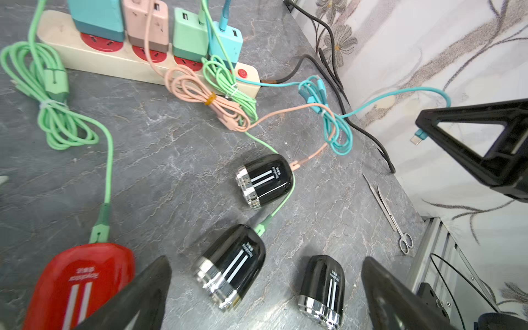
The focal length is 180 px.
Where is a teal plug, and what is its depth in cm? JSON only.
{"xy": [189, 36], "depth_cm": 22.4}
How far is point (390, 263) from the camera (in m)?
0.335
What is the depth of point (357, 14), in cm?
47.2
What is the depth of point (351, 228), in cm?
32.1
